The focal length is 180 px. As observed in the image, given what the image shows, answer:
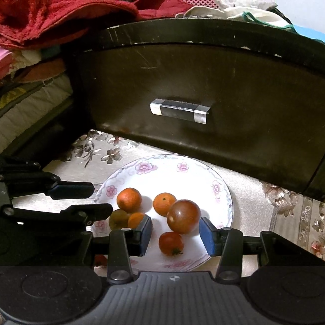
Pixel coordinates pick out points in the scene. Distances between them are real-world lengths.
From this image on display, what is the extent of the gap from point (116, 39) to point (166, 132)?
0.183m

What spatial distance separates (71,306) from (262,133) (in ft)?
0.868

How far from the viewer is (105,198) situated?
0.825ft

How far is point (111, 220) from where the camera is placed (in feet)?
0.716

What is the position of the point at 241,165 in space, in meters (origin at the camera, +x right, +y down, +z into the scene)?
(0.128, 0.003, 0.279)

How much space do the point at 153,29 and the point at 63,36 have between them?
6.59 inches

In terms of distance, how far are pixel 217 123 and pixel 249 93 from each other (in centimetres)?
6.9

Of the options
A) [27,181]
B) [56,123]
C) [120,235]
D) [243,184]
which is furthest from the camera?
[56,123]

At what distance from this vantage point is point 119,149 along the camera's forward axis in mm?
357

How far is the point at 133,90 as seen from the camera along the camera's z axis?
11.68 inches

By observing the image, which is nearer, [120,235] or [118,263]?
[118,263]

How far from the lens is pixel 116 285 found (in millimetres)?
49

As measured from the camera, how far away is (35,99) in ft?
1.016

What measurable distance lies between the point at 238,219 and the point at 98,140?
321 mm

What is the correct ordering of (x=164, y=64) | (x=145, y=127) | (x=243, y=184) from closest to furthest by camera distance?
(x=164, y=64)
(x=243, y=184)
(x=145, y=127)

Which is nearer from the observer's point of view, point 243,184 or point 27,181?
point 27,181

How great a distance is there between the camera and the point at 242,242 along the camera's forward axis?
3.01 inches

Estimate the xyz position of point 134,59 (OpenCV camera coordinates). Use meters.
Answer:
(-0.046, -0.160, 0.254)

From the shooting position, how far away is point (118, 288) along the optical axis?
0.155 ft

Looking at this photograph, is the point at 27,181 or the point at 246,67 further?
the point at 246,67

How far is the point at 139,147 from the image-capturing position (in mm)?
352

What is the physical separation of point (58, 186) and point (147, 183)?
0.149m

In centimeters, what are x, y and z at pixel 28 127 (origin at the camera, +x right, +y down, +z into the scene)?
(-28.8, -8.0, 31.5)
